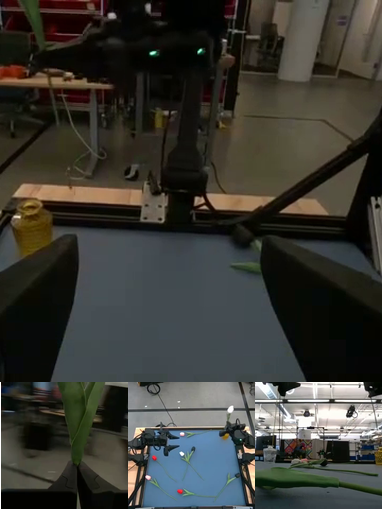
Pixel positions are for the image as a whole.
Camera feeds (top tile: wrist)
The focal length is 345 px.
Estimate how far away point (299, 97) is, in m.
5.18
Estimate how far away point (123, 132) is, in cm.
388.9
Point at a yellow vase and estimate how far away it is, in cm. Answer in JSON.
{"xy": [31, 225], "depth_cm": 59.1}
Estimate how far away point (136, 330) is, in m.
0.49
